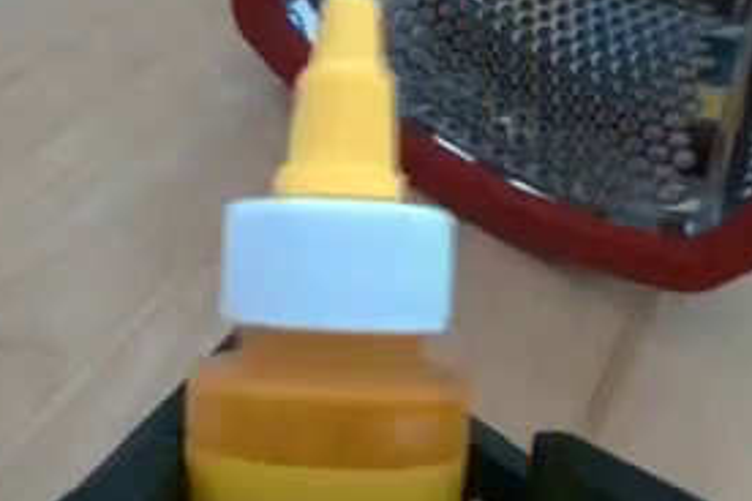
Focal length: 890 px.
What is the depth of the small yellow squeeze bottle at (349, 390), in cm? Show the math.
Physical size ≈ 2.9 cm
Edges: (189, 388), (462, 392)
Size in pixels = √((462 − 189)² + (392 − 388)²) = 273 px
Distance = focal length × physical size / size in pixels = 890 × 2.9 / 273 = 9.5 cm
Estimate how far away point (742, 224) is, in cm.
19.6
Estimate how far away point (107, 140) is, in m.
0.213
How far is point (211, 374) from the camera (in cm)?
9.5
